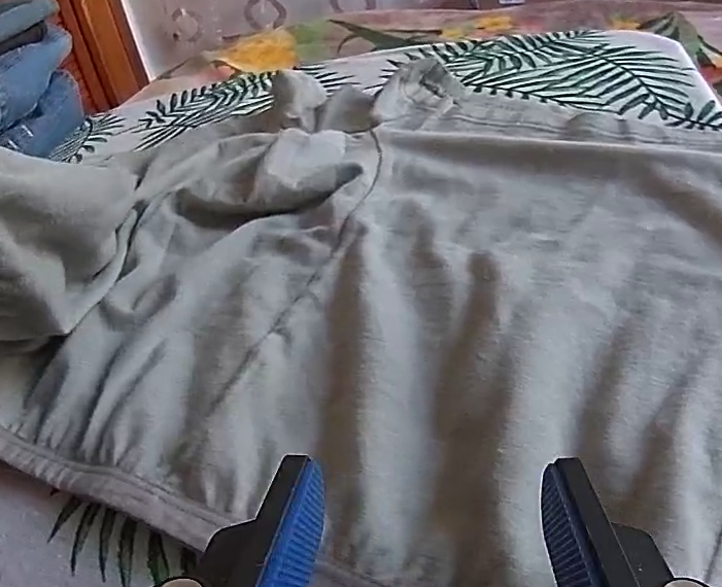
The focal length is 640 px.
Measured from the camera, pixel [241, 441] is 18 cm away.
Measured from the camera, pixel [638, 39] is 38 cm away.
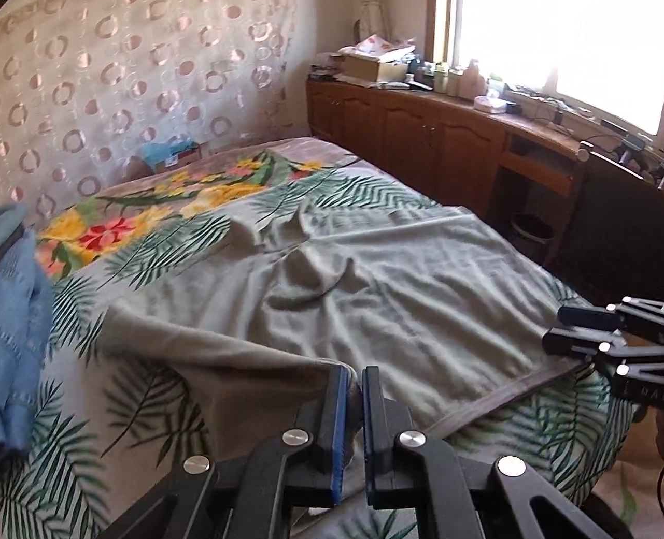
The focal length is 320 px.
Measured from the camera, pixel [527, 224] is 132 cm away.
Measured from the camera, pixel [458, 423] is 16 cm away.
